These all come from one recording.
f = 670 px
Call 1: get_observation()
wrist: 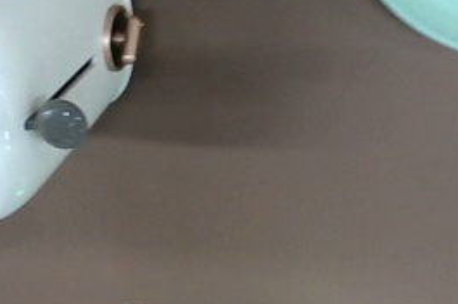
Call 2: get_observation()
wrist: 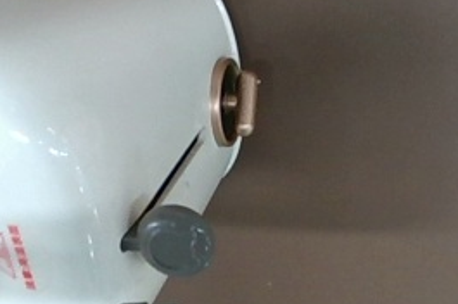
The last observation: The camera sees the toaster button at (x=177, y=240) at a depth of 0.201 metres.
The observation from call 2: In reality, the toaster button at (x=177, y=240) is 0.024 metres wide.
